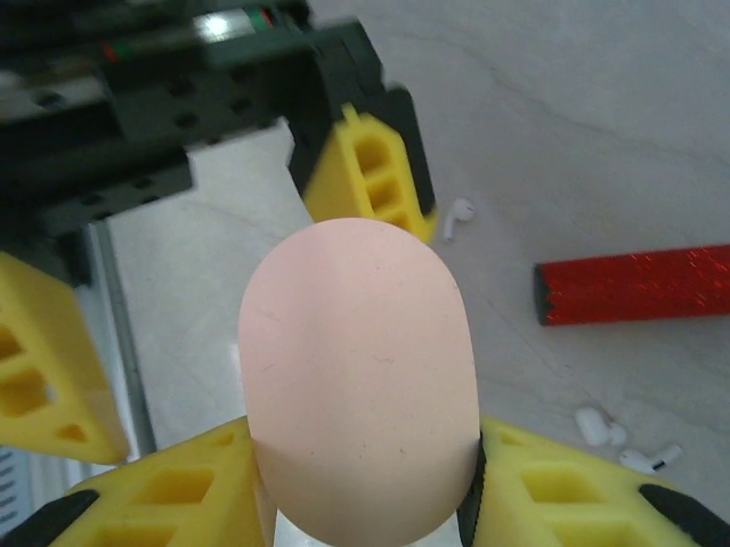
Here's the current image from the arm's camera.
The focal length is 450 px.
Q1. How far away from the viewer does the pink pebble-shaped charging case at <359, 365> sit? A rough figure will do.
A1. 3 inches

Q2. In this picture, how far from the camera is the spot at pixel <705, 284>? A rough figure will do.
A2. 9 inches

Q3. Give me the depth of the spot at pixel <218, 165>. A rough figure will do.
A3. 16 inches

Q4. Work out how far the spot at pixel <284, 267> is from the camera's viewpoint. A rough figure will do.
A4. 3 inches

